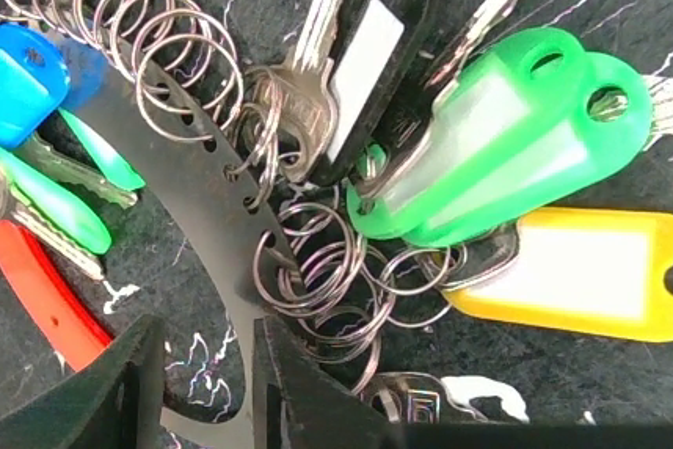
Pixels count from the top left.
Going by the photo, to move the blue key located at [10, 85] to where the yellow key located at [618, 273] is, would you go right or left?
Right

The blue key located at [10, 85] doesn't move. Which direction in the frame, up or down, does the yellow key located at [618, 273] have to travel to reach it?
Up

